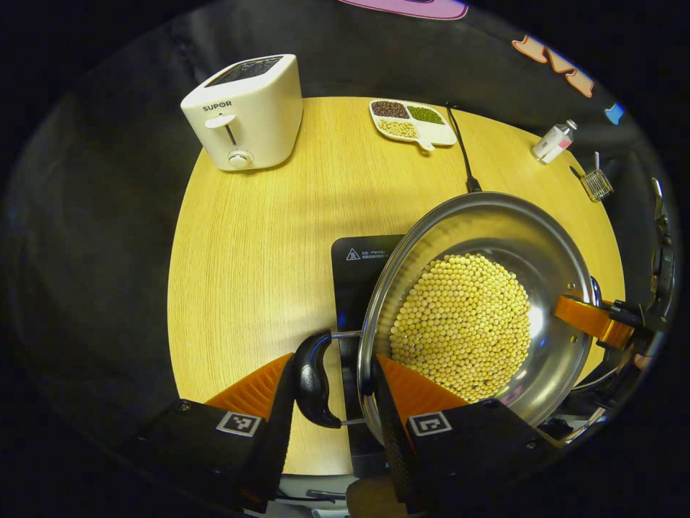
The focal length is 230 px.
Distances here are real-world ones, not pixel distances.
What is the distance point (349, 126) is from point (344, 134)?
0.032 meters

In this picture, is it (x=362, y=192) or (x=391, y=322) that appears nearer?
(x=391, y=322)

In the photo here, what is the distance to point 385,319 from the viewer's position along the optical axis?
0.613 feet

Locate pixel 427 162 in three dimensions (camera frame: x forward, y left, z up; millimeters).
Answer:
(338, -140, 184)

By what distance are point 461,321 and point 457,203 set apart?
13.0 cm

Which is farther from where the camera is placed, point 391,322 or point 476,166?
point 476,166

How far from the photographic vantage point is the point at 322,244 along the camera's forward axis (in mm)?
282

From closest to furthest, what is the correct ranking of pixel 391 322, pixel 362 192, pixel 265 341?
pixel 391 322 < pixel 265 341 < pixel 362 192

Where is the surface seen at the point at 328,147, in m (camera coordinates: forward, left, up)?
(0.331, 0.024, 0.203)

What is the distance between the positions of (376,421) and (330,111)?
0.514 m

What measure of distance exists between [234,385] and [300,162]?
1.089 feet

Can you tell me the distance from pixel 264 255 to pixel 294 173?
0.481 ft

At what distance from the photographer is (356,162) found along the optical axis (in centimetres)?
32.5

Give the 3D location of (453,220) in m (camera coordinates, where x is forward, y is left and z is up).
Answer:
(0.174, -0.091, 0.036)

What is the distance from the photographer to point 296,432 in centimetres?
20.8

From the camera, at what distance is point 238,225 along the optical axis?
0.282m

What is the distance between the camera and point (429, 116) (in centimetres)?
36.3

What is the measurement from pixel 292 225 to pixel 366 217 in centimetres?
9.6

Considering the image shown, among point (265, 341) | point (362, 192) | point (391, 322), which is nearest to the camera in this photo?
point (391, 322)

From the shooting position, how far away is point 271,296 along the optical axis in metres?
0.259

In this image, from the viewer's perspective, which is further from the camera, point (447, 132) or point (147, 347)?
point (447, 132)

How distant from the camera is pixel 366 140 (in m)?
0.342

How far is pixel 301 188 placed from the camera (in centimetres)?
30.4
